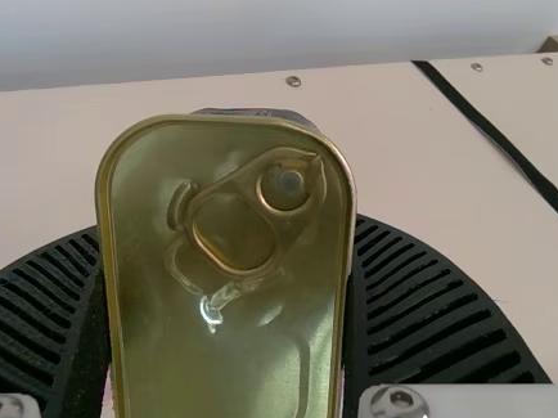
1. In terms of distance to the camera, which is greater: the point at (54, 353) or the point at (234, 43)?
The point at (234, 43).
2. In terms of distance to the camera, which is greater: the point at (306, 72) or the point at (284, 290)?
The point at (306, 72).
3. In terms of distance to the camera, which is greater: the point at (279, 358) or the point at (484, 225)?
The point at (484, 225).
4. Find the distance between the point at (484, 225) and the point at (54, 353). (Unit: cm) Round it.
39 cm.
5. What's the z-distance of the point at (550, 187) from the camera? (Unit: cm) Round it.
48 cm.
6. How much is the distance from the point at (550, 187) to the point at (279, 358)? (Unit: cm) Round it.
45 cm.
